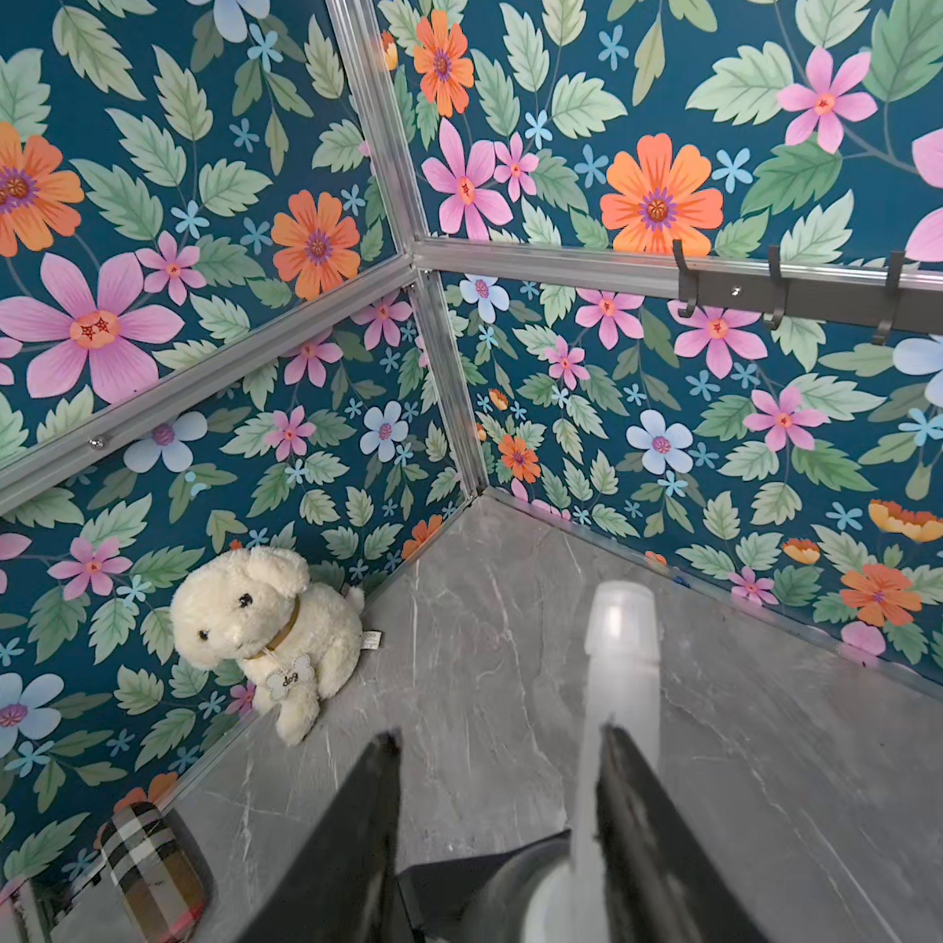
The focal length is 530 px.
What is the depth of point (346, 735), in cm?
64.1
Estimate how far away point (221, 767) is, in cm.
64.2
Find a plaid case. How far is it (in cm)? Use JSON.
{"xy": [151, 869], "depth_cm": 53.4}
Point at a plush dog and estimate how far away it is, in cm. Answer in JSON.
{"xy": [250, 610], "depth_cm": 58.6}
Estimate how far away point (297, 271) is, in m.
0.627
